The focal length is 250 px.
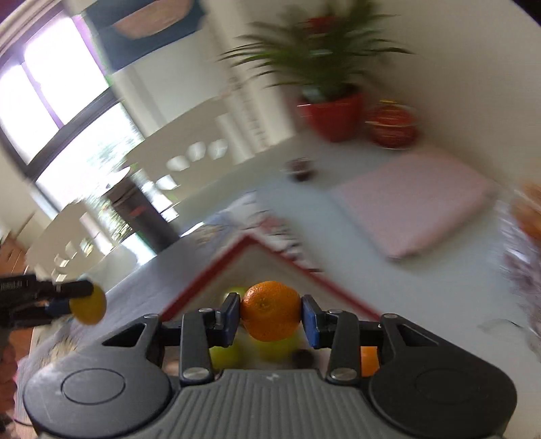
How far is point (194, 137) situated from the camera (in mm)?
654

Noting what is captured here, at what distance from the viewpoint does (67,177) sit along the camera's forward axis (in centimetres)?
146.8

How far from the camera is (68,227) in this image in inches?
23.61

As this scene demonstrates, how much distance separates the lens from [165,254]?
438 millimetres

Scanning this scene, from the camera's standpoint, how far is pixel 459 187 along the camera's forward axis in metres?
0.318

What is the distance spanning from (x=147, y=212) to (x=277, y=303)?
374 millimetres

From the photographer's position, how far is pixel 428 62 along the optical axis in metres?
0.309

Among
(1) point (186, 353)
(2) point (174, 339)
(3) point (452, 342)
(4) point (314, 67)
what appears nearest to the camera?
(1) point (186, 353)

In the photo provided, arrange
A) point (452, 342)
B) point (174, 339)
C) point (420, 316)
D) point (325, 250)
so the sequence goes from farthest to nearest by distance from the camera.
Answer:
1. point (325, 250)
2. point (420, 316)
3. point (452, 342)
4. point (174, 339)

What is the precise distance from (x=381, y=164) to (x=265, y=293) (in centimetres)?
41.0

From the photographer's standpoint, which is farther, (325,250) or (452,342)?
(325,250)

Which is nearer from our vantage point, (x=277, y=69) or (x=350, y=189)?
(x=350, y=189)

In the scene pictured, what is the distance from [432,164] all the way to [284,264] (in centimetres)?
32.9

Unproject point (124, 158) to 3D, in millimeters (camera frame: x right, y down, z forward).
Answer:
(-407, -225, 592)

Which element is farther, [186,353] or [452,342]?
[452,342]

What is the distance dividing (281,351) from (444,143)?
0.480 m

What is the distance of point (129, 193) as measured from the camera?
1.265 ft

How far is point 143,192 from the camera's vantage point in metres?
0.411

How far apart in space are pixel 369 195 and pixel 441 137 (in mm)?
227

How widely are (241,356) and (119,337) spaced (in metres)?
0.196

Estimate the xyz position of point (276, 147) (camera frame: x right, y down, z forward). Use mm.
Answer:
(14, -238, 623)

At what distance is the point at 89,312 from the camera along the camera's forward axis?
0.564 ft

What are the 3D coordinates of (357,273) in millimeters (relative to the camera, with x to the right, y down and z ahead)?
(113, 44, 314)
